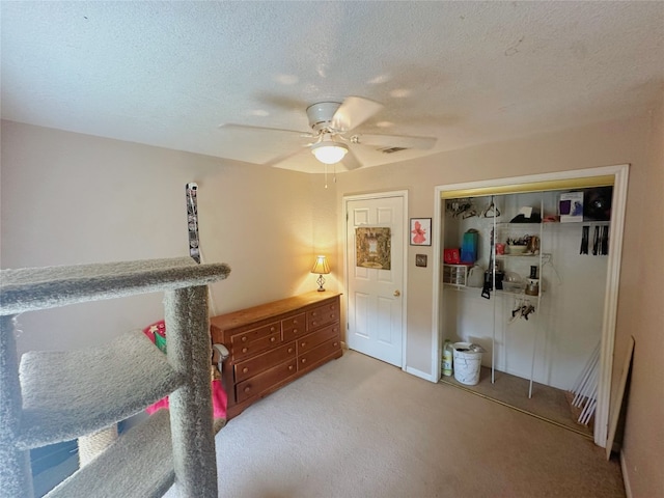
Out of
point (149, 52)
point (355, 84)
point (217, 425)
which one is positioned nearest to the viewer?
point (217, 425)

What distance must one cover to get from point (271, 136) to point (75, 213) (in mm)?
1511

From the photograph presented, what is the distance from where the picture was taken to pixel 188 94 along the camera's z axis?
1.50 m

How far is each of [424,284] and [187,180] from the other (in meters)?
2.58

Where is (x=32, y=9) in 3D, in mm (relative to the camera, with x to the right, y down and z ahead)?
(-965, -771, 910)

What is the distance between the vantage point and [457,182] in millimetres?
2711

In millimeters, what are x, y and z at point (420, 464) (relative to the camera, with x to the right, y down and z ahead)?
(625, 1516, 1986)

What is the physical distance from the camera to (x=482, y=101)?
1613 mm

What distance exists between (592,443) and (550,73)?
262 cm

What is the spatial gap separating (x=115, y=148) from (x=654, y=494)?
3.81 m

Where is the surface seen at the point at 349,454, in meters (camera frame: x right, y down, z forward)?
(0.13, 1.52, 2.08)

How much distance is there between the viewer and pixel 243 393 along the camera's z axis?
2559 mm

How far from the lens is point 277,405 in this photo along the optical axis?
8.73ft

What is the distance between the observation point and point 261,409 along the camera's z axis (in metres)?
2.61

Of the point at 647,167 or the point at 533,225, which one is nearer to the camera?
the point at 647,167

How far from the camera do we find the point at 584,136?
2.06 meters

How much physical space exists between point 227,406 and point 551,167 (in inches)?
130

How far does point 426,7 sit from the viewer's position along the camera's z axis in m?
0.93

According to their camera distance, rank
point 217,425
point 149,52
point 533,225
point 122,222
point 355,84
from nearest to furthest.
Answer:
point 217,425 → point 149,52 → point 355,84 → point 122,222 → point 533,225

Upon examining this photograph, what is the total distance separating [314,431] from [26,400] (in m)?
2.21

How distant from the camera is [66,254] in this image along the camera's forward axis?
200 cm

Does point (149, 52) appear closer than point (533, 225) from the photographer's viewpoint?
Yes
